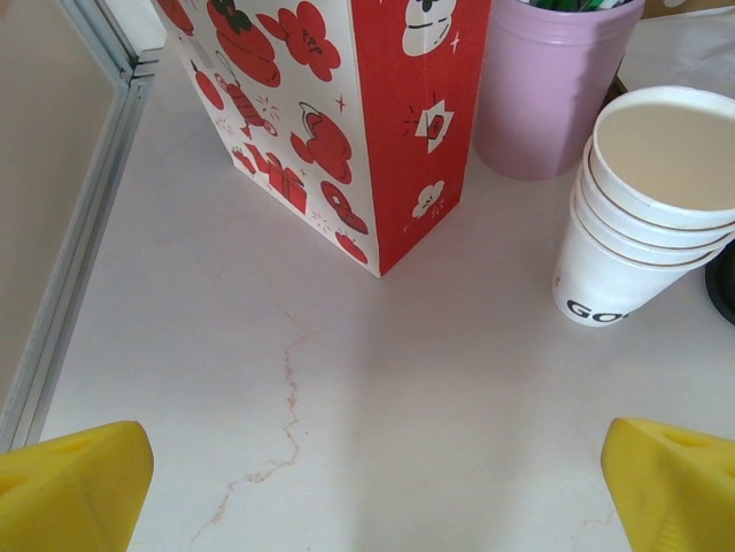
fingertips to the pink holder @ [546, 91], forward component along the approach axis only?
29.9 cm.
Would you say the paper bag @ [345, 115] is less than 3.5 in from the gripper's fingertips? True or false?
False.
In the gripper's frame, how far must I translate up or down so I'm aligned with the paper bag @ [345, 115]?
Up 4.4 cm.
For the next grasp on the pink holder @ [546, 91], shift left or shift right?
Right.
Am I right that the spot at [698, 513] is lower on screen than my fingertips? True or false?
True.
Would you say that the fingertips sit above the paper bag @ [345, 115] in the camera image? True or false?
False.
